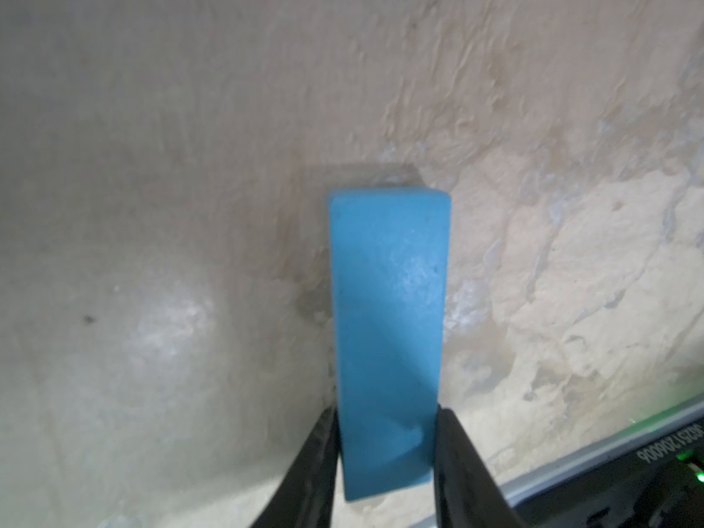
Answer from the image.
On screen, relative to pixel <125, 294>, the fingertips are lower.
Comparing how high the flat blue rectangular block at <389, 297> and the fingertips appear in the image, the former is higher.
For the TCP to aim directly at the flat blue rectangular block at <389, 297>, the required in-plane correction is 0.2 cm to the left and 4.7 cm up.
